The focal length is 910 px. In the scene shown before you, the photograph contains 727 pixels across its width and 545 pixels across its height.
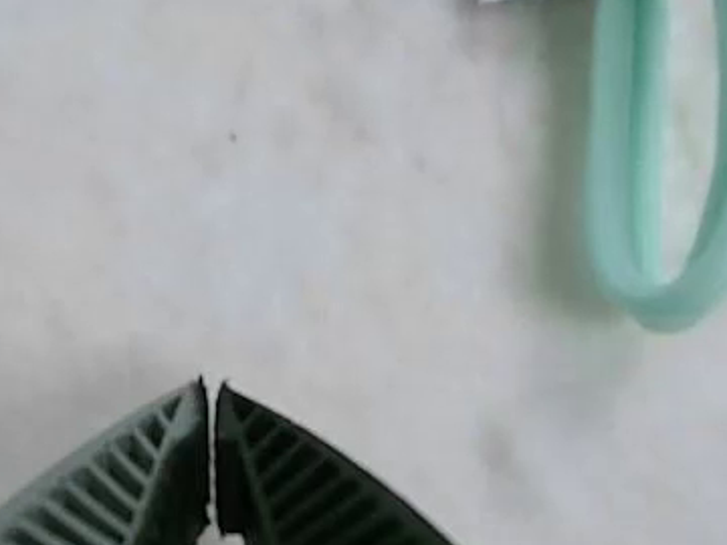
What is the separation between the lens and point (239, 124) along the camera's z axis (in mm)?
171

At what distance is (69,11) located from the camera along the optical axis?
177 mm

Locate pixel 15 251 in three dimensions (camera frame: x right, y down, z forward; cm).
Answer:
(-6.8, -0.4, 17.3)

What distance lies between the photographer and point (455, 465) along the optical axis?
16.0 cm

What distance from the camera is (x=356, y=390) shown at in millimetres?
163

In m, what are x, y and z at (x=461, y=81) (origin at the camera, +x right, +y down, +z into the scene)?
(0.018, -0.035, 0.167)

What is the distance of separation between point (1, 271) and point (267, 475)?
88 mm

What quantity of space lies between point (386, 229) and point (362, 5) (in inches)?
1.68

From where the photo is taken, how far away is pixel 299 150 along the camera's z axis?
0.169 m

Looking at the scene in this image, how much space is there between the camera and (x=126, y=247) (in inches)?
6.71

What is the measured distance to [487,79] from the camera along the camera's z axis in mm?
167

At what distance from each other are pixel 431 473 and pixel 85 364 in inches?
2.62

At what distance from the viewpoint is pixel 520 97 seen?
16.6 centimetres

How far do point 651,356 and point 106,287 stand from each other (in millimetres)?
97

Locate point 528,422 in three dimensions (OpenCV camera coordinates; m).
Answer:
(0.027, 0.025, 0.159)

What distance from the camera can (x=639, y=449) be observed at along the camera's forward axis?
6.17 inches

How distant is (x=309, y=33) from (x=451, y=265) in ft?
0.168

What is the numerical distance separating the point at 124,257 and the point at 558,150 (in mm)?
82
